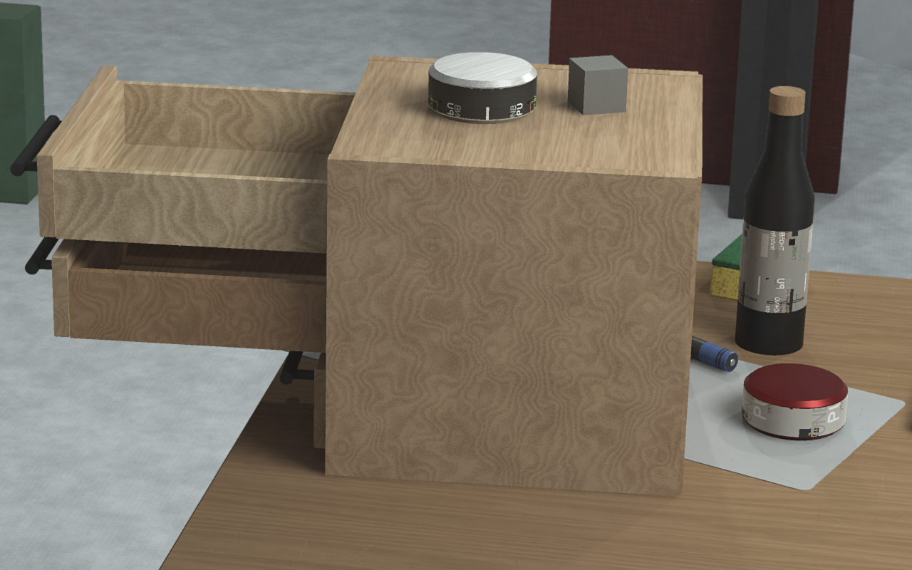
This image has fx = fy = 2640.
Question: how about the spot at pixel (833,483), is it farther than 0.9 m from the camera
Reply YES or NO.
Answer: YES

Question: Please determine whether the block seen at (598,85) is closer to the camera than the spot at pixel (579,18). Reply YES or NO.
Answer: YES

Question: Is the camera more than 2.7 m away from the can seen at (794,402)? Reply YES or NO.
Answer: NO

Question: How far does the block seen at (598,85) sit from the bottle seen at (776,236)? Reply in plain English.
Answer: Best guess: 0.28 m.

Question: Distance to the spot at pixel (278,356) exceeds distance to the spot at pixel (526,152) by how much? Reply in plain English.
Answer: Looks like 2.22 m.

